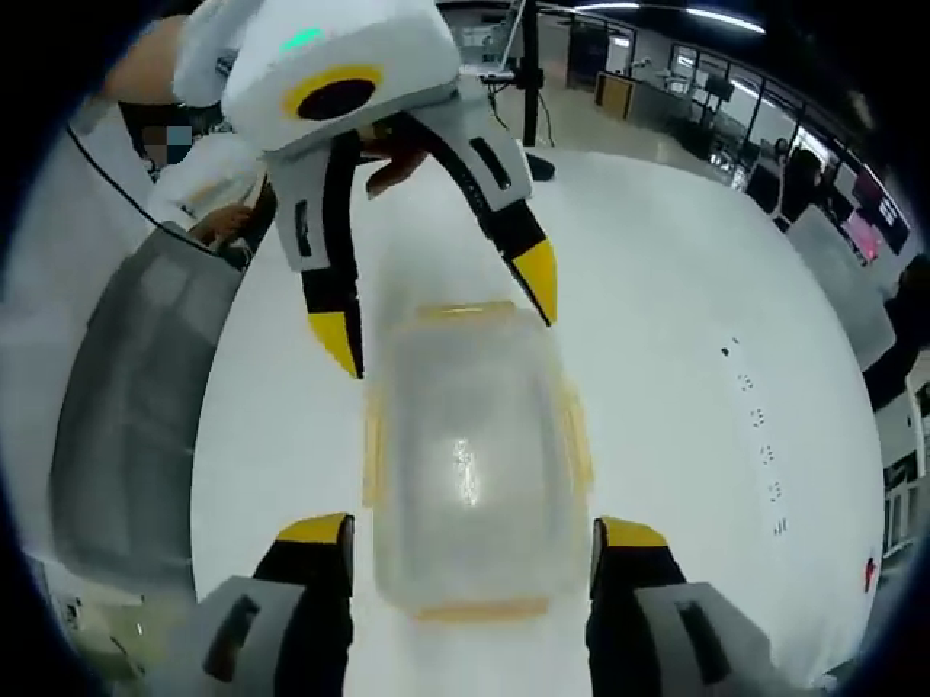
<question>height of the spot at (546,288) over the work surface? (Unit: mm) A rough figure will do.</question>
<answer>116 mm.</answer>
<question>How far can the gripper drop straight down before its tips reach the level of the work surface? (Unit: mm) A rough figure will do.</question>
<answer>88 mm.</answer>
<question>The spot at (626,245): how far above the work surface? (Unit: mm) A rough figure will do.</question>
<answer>0 mm.</answer>
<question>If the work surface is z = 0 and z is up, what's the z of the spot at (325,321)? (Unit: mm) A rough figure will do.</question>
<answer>109 mm.</answer>
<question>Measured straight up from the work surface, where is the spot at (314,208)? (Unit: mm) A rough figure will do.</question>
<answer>162 mm.</answer>
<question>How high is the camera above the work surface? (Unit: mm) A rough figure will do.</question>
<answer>227 mm.</answer>
